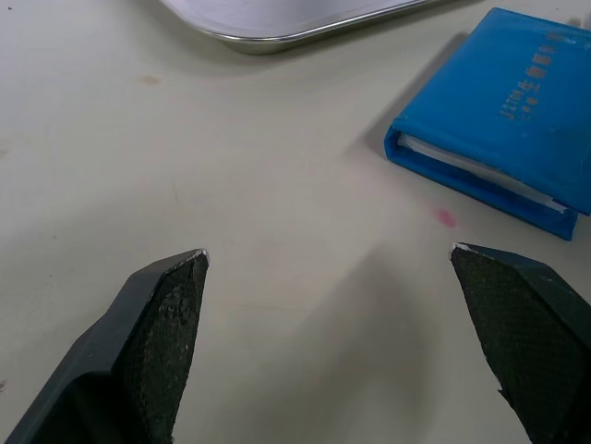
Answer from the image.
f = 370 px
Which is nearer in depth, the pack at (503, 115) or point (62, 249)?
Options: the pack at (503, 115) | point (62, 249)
point (62, 249)

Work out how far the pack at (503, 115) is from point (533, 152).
1.0 in.

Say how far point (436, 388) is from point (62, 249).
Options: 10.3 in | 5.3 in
5.3 in

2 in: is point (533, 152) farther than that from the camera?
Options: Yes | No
Yes

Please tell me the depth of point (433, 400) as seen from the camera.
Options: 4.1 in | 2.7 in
4.1 in

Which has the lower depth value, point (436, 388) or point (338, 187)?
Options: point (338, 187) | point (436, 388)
point (436, 388)

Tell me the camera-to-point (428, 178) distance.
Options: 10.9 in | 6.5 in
6.5 in

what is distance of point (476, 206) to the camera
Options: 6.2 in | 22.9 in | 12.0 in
6.2 in

